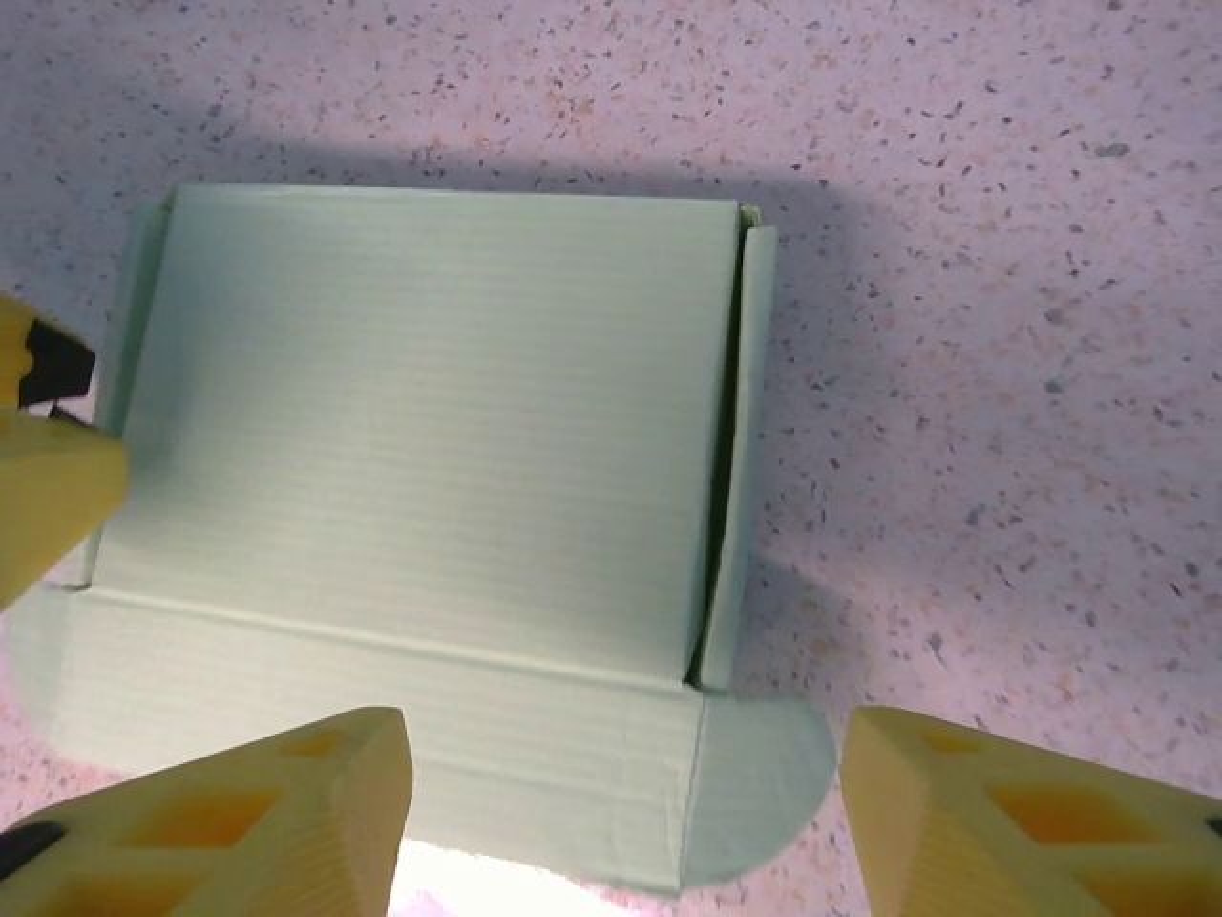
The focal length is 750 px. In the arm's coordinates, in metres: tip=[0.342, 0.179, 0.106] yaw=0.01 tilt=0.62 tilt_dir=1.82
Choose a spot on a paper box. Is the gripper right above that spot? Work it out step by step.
Paper box: pixel (440, 428)
Where the gripper would land: (669, 682)
Error right in the picture ≈ -0.049 m
Error up in the picture ≈ 0.052 m
Picture right, in the arm's axes = (cos(yaw), sin(yaw)) = (cos(0.01), sin(0.01)) = (1.000, 0.010)
Picture up, in the arm's axes = (-sin(yaw), cos(yaw)) = (-0.010, 1.000)
Move = error right × picture right + error up × picture up = -0.049 × (1.000, 0.010) + 0.052 × (-0.010, 1.000) = (-0.050, 0.052) m
Goal = tip + move = (0.342, 0.179) + (-0.050, 0.052) = (0.292, 0.231) m
Distance to move = √((-0.050)² + 0.052²) = 0.072 m
Lined up (within 0.02 m)? 0.072 ≥ 0.02, so no
